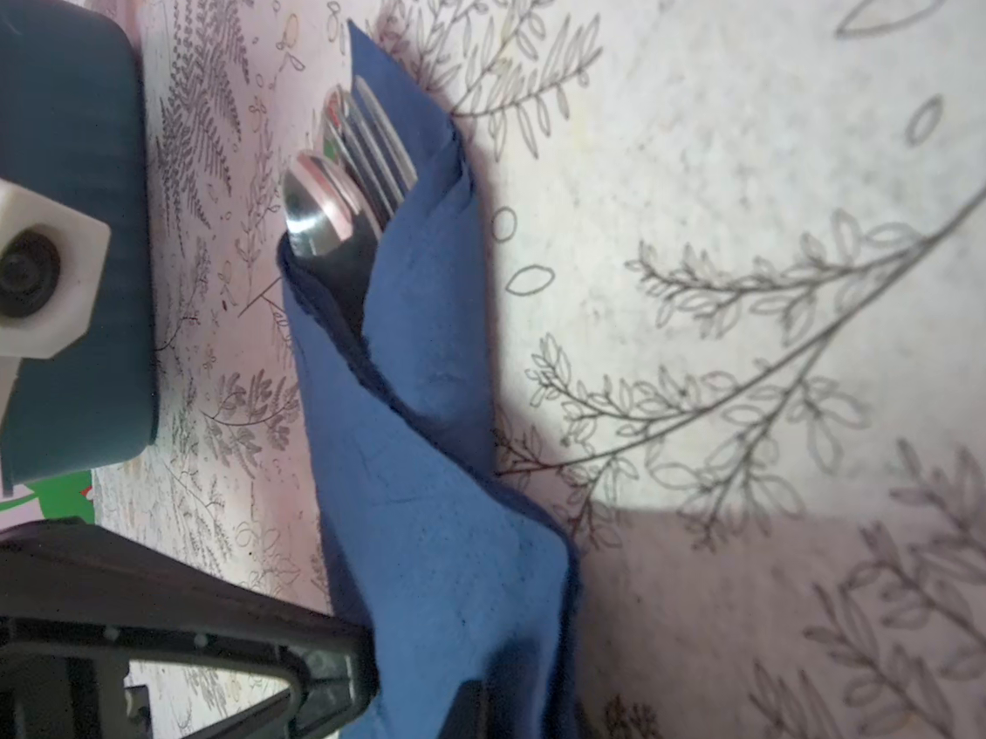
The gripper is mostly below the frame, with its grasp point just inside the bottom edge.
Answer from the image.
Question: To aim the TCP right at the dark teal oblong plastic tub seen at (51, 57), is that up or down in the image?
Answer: up

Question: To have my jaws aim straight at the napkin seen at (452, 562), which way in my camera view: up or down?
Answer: up

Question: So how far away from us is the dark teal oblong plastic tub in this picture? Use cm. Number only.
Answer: 27.1

